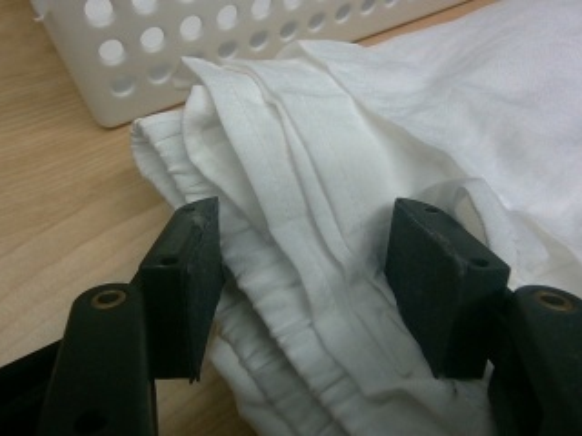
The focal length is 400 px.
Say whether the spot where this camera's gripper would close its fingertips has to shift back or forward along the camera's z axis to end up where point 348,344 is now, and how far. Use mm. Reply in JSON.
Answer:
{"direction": "back", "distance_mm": 21}

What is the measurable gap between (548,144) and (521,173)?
2.5 cm

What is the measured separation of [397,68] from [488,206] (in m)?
0.102

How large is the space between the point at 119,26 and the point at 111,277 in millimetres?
84

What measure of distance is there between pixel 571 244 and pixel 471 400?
89 mm

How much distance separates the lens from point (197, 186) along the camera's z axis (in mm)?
124

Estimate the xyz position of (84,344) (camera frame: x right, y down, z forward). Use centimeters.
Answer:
(-3.2, 1.9, 5.8)

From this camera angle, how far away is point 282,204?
0.337ft

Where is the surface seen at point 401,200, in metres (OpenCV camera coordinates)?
(0.028, -0.004, 0.101)

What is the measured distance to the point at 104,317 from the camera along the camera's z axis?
64 mm

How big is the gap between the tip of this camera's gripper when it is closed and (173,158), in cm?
5.3

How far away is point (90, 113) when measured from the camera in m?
0.164

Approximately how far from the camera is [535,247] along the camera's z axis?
0.129 meters

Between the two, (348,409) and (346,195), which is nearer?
(348,409)

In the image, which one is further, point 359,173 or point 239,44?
point 239,44

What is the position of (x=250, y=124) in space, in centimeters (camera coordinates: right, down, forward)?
(-1.2, -2.7, 11.5)

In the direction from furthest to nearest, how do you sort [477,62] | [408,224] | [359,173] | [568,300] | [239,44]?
[477,62] → [239,44] → [359,173] → [408,224] → [568,300]

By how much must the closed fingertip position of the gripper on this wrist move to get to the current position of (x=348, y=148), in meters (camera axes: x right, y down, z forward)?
(0.013, -0.028, 0.008)

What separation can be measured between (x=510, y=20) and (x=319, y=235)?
0.195 meters

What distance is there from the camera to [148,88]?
0.154 metres

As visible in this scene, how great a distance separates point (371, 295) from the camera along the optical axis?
3.89 inches

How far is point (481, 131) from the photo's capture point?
0.170 metres

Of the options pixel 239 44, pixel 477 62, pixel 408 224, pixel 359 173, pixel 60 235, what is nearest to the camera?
pixel 408 224

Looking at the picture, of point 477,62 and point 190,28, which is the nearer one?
point 190,28

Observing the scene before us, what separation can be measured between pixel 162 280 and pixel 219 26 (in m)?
0.114

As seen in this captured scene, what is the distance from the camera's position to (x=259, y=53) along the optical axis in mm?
171

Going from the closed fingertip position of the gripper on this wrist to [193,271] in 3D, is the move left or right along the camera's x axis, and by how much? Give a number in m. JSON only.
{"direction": "left", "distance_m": 0.023}
